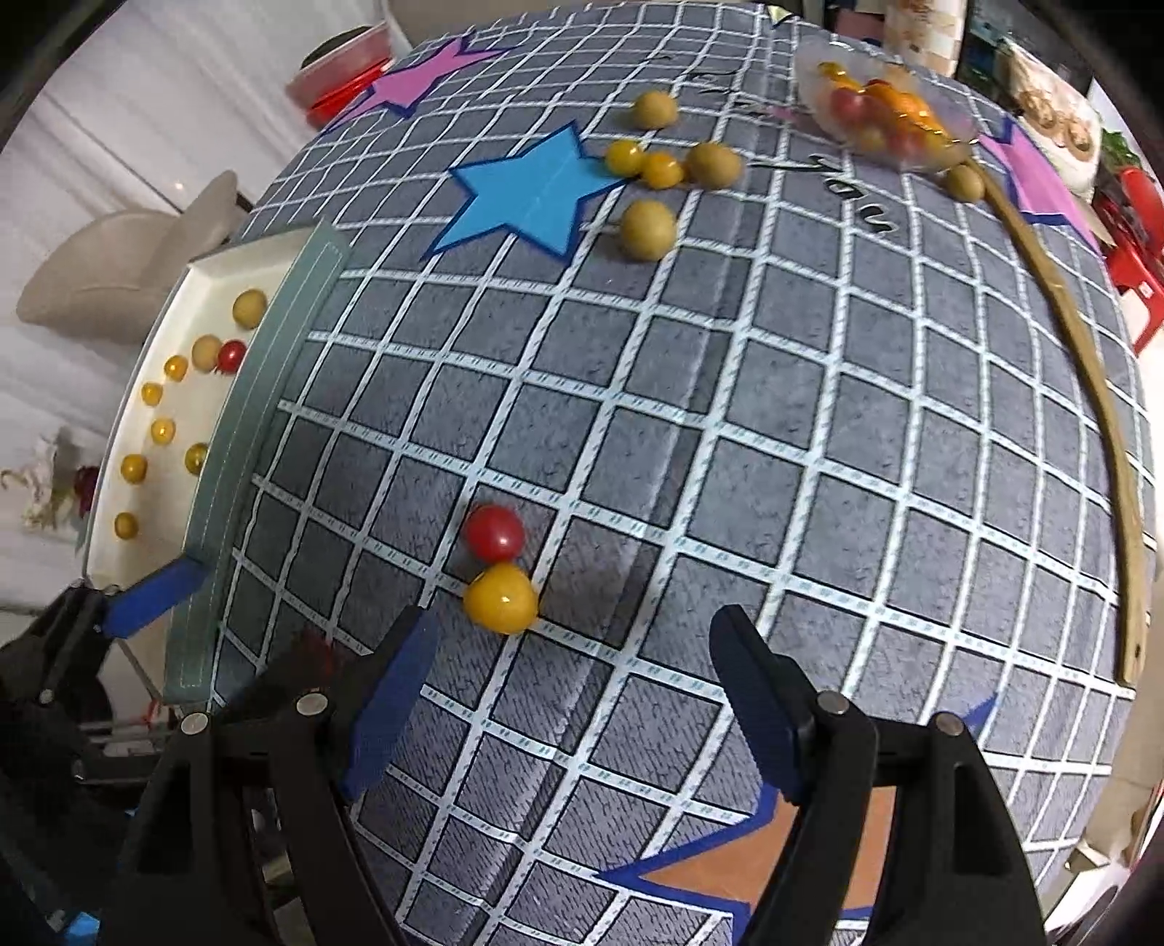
Which lies at a shorter distance from the camera: the blue star at <535, 192> or the red tomato at <495, 533>?
red tomato
Let me know the depth of the round yellow cherry tomato at <499, 599>. I need it in centimeters.
13.7
The round yellow cherry tomato at <499, 599> width, in centimeters?
2.3
Width across the red tomato at <495, 533>, please. I need it in centimeters.
2.0
